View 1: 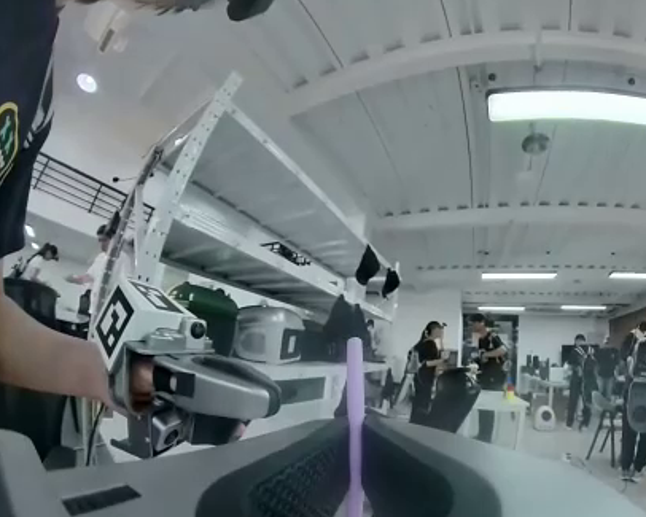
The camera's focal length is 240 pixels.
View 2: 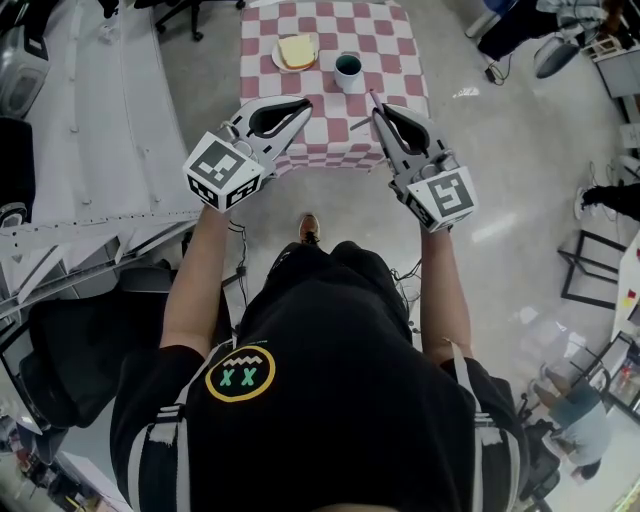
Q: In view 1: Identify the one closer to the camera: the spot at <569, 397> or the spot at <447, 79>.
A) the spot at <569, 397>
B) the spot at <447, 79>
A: B) the spot at <447, 79>
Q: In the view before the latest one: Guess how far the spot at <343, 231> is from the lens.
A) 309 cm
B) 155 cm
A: B) 155 cm
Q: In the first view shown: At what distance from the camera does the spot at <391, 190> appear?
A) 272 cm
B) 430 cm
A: A) 272 cm
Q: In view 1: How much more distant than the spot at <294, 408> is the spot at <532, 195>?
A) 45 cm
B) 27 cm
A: B) 27 cm
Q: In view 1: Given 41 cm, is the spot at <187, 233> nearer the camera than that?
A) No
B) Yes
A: A) No
